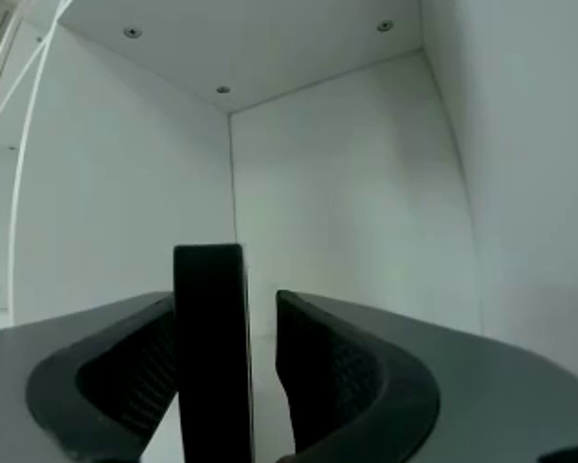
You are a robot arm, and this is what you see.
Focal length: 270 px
Prompt: From the camera's point of view, which is nearer: point <258, 274> or point <192, 110>?
Response: point <192, 110>

Prompt: is point <261, 28> behind point <332, 239> depth-wise
True or false?
Response: false

Prompt: Distance from point <248, 143> to point <192, 110>?
Response: around 8.5 cm

Prompt: How far into the scene is point <454, 343>, counting from the camera?
Response: around 7.8 cm

Prompt: the camera and point <248, 143> more than 59 cm apart? True or false?
Response: false

Prompt: what depth is point <141, 288> at
Response: around 21.2 cm

Prompt: Distance between point <261, 28> and point <258, 274> please
Response: around 26.2 cm

